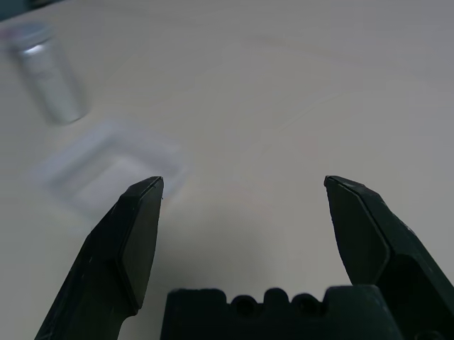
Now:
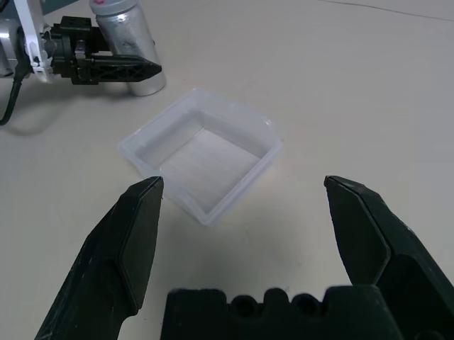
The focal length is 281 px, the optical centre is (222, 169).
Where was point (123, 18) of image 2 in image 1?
[38, 50]
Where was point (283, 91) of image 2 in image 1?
[196, 118]
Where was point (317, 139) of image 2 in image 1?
[222, 160]
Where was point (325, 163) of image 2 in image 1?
[227, 182]
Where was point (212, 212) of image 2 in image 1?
hidden
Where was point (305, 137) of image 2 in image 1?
[212, 159]
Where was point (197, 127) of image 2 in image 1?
[115, 152]
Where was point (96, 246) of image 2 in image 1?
on the gripper
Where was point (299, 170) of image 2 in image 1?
[205, 189]
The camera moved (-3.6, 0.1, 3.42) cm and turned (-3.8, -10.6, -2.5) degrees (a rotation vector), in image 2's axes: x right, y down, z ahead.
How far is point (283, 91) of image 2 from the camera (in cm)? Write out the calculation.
In image 1: (196, 118)
Lens distortion: small
Without the rotation = (196, 118) rotated by (3.8, 10.6, 2.5) degrees = (251, 98)
Shift in x = 251 - 283 = -32 px
Pixels from centre = 251 - 222 = 29 px
Depth = (focal length * move right - pixels from centre * move ahead) / shift = (281 * (-3.6) - 29 * 3.42) / (-32) = (-1011.6 - 99.18) / (-32) = -1110.78 / (-32) = 34.7 cm
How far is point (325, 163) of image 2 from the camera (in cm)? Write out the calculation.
In image 1: (227, 182)
Lens distortion: small
Without the rotation = (227, 182) rotated by (3.8, 10.6, 2.5) degrees = (280, 165)
Shift in x = 280 - 325 = -45 px
Pixels from centre = 280 - 222 = 58 px
Depth = (focal length * move right - pixels from centre * move ahead) / shift = (281 * (-3.6) - 58 * 3.42) / (-45) = (-1011.6 - 198.36) / (-45) = -1209.96 / (-45) = 26.9 cm
